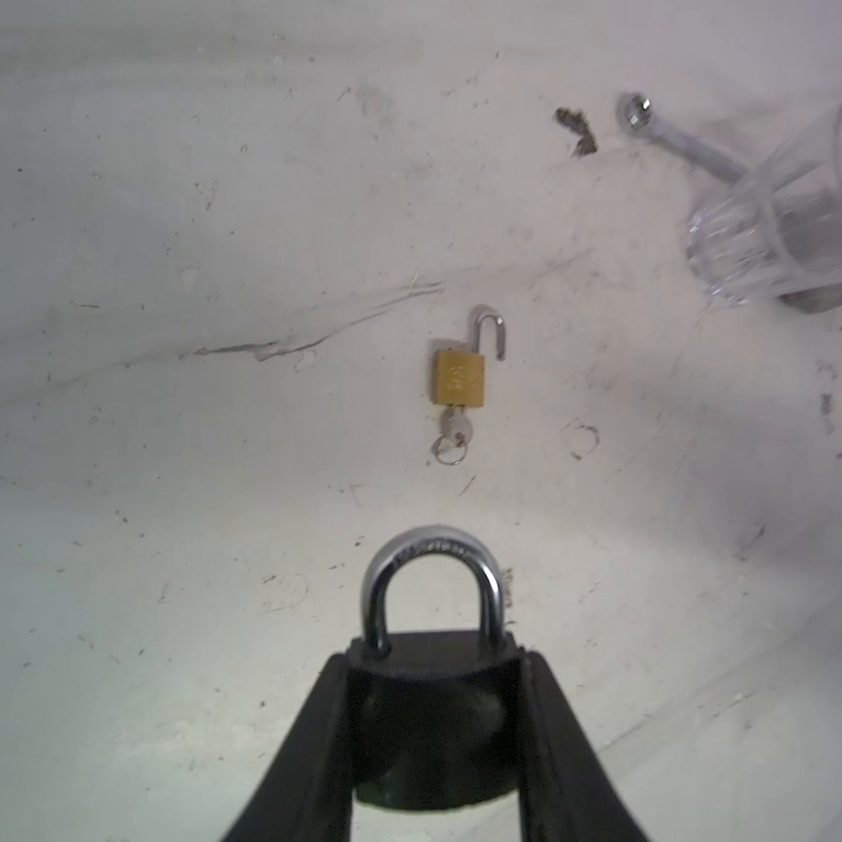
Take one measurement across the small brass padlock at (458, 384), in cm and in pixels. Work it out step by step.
Physical size ≈ 7.5 cm
Edge pixels: (432, 451), (489, 307)
Apparent size = √((489 - 432)² + (451 - 307)²) = 155 px
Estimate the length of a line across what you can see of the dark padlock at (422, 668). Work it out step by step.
Physical size ≈ 3.1 cm
Edge pixels: (351, 672), (518, 664)
Apparent size = √((518 - 351)² + (672 - 664)²) = 167 px
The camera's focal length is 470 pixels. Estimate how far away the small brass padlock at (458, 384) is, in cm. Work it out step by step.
Depth = focal length · physical size / apparent size = 470 · 7.5 / 155 = 22.7 cm
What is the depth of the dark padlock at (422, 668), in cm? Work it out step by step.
Depth = focal length · physical size / apparent size = 470 · 3.1 / 167 = 8.7 cm
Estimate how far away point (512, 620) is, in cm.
23.6
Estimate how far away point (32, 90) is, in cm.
18.4
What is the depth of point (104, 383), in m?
0.184
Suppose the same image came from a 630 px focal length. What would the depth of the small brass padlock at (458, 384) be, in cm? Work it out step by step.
Depth = focal length · physical size / apparent size = 630 · 7.5 / 155 = 30.5 cm
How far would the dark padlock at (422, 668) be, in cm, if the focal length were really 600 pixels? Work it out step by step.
Depth = focal length · physical size / apparent size = 600 · 3.1 / 167 = 11.1 cm
